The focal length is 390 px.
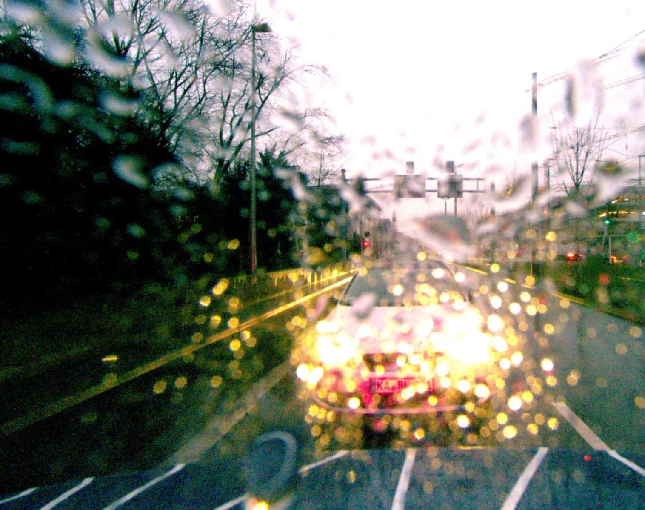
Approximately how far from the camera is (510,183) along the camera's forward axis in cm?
2144

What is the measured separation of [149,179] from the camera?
11675mm

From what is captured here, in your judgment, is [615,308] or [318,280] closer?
[615,308]

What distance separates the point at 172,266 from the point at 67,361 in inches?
192

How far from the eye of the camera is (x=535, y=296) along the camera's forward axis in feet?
38.4

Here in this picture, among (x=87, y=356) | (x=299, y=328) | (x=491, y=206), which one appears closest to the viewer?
(x=87, y=356)

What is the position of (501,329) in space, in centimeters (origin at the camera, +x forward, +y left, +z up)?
(737, -368, -154)

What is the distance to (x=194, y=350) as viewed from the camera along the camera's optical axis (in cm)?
713

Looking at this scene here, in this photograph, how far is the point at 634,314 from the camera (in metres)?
7.00

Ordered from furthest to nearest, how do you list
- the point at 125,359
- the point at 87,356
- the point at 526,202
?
the point at 526,202 > the point at 125,359 > the point at 87,356

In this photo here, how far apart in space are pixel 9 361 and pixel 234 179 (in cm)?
1828

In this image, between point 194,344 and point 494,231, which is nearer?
point 194,344

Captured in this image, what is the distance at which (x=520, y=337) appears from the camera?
6550mm

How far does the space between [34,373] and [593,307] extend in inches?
407

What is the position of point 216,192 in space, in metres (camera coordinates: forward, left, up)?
(21.34, 4.99, 3.16)

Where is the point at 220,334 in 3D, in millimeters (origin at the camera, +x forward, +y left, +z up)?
(8366, 1894, -1570)

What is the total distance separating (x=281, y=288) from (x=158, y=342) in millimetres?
6370

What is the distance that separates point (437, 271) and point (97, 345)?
508cm

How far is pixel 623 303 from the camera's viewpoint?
8562mm

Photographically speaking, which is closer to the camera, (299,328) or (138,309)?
(138,309)

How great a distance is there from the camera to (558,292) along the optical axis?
11508mm

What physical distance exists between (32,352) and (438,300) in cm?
501

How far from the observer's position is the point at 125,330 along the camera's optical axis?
711 cm
